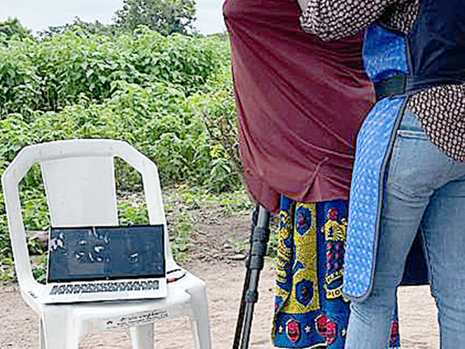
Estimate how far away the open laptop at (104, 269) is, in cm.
245.9
